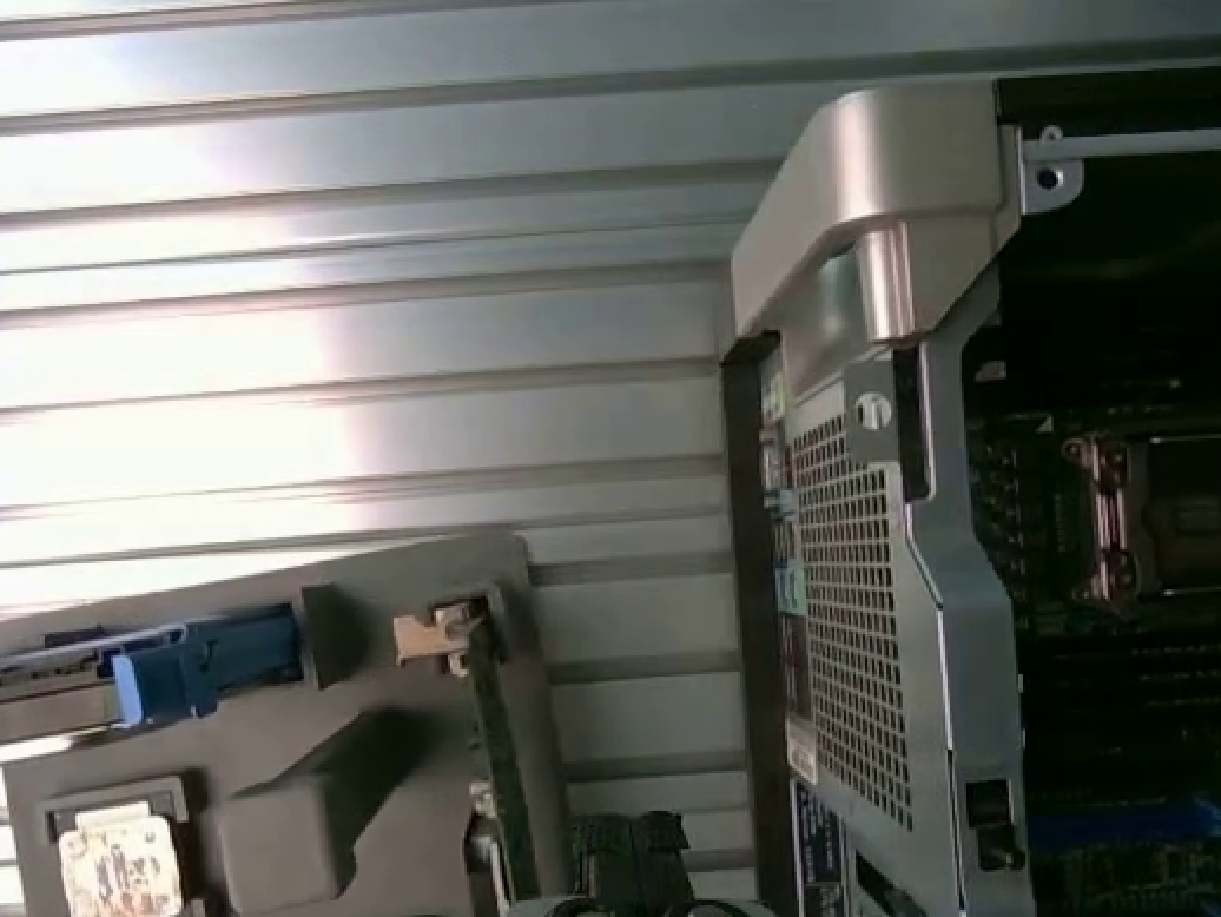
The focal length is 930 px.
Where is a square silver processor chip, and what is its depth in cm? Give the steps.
Pixel: (119, 863)
Edges: (61, 882), (178, 863)
Apparent size = √((178 - 61)² + (882 - 863)²) = 119 px
Physical size ≈ 4.5 cm
Depth = focal length · physical size / apparent size = 930 · 4.5 / 119 = 35.2 cm
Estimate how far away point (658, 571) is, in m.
0.373
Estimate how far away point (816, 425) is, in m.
0.287
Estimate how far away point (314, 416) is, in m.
0.374
